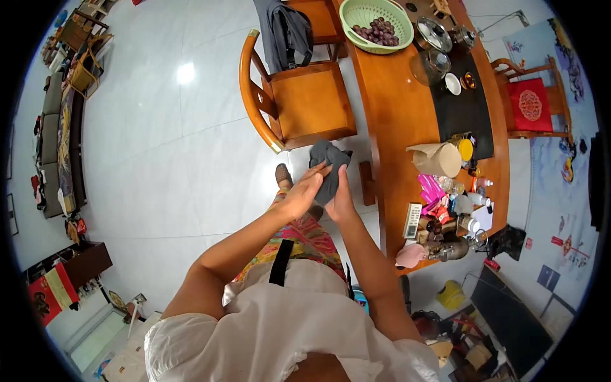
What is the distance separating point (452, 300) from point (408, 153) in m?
1.93

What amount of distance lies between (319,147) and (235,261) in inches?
13.59

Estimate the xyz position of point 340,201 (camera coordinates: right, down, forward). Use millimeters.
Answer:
(76, 46, 431)

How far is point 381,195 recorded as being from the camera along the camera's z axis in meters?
0.61

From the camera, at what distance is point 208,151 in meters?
1.25

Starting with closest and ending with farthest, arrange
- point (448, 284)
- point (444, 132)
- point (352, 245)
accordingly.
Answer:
point (352, 245) < point (444, 132) < point (448, 284)

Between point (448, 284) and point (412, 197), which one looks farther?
point (448, 284)

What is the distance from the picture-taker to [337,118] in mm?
842

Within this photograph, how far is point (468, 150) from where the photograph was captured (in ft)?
1.50

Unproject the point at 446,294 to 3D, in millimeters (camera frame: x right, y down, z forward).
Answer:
(1397, 1136, 1312)

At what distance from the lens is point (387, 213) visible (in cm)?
59.9

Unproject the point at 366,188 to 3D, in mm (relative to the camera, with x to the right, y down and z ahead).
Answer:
(406, 51, 1273)

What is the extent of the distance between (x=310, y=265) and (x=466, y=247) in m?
0.53

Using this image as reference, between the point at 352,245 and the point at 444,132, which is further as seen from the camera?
the point at 444,132

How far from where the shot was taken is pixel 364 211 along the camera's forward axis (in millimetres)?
1351

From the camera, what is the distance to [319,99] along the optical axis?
2.758 feet

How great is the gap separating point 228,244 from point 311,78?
2.609 feet

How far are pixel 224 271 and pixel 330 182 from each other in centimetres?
29.6

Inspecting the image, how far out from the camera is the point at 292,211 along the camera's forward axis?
1.283 ft

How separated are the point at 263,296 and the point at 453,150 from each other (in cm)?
56.6

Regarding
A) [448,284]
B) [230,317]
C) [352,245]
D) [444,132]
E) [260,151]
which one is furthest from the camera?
[448,284]

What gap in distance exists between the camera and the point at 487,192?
1.836 feet
